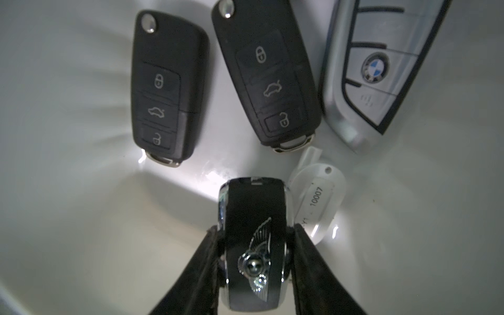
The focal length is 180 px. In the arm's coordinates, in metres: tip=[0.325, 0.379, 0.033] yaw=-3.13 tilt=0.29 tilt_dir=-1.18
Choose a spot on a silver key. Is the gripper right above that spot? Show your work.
Silver key: at (376, 70)
Going straight down, the gripper lands at: (255, 257)
Offset right in the image: about 0.057 m
Offset up in the image: about 0.090 m
Image right, in the arm's axes = (cos(yaw), sin(yaw)) = (cos(-3.13), sin(-3.13)) = (-1.000, -0.012)
Image up, in the arm's axes = (-sin(yaw), cos(yaw)) = (0.012, -1.000)
Move = offset right * image right + offset up * image up = 0.057 * (-1.000, -0.012) + 0.090 * (0.012, -1.000) = (-0.056, -0.091) m
New position = tip + move = (0.325, 0.379) + (-0.056, -0.091) = (0.269, 0.288) m
Length of the move = sqrt((-0.056)^2 + (-0.091)^2) = 0.107 m
Lined up (within 0.02 m)? 0.107 >= 0.02, so no
